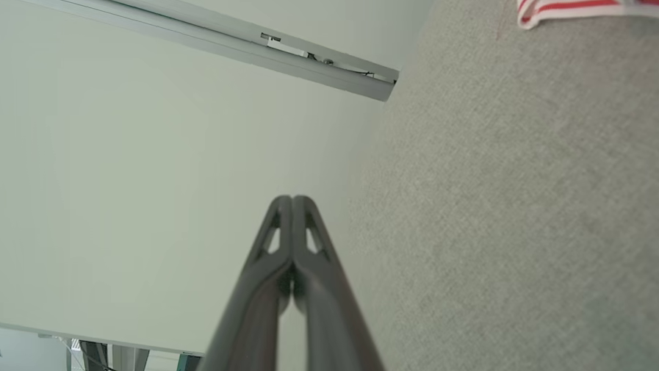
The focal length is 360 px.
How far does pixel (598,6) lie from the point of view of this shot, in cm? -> 16.2 cm.
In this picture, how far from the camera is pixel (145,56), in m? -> 0.615 m.
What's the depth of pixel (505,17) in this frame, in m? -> 0.226 m.
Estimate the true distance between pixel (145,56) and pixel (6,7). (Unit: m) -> 0.232 m.
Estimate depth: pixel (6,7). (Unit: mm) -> 537 mm.
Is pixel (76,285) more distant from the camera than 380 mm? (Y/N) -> Y.
